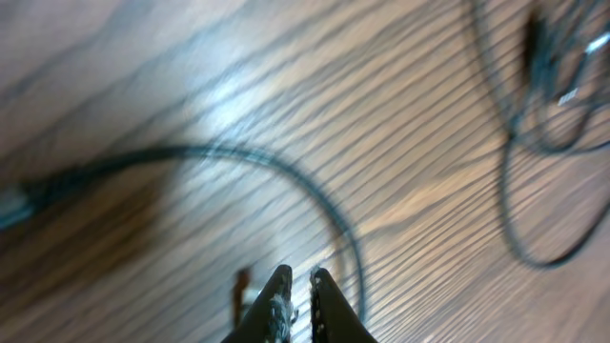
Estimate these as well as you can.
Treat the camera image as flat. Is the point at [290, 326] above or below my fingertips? Below.
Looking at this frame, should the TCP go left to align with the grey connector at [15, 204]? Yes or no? Yes.
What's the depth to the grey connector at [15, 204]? 3.6 in.
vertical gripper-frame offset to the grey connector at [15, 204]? Up: 0.9 in.
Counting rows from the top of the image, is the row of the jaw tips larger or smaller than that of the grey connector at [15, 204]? Larger.
